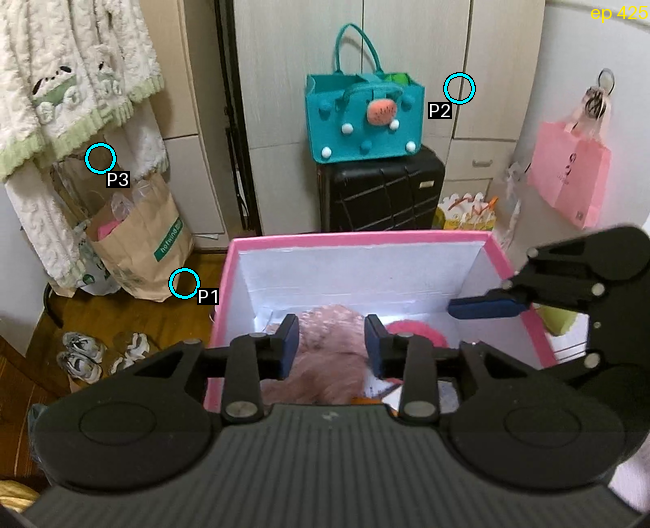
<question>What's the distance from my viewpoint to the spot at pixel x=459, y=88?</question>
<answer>about 33 inches</answer>
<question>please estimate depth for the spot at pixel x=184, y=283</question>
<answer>about 45 inches</answer>
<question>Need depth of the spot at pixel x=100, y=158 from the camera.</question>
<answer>about 33 inches</answer>
